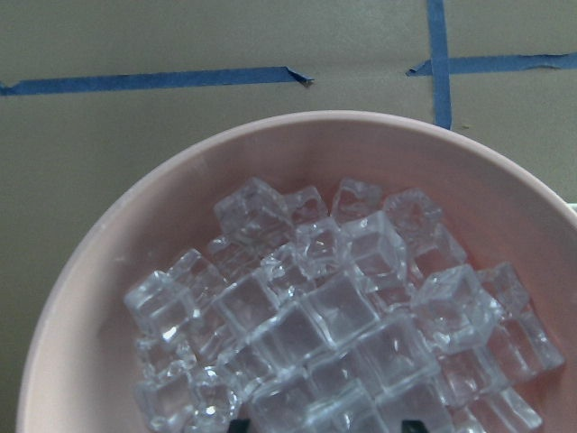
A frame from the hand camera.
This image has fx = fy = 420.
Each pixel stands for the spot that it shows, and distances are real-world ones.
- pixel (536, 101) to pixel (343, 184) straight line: 14.1 centimetres
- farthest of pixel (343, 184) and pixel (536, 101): pixel (536, 101)
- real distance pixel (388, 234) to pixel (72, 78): 21.9 centimetres
